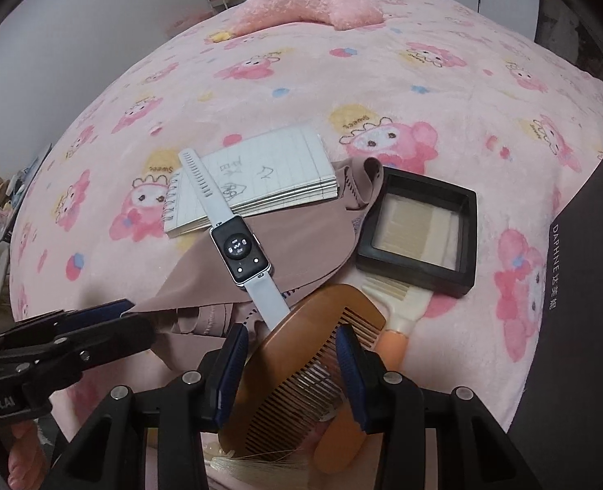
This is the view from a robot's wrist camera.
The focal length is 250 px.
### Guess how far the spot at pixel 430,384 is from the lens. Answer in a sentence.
The camera sees the spot at pixel 430,384 at a depth of 10.6 centimeters.

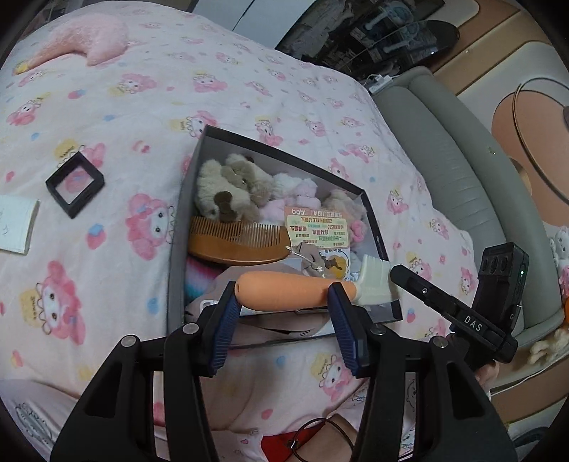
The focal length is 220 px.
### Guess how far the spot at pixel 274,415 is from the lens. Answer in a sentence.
The camera sees the spot at pixel 274,415 at a depth of 21.3 centimeters.

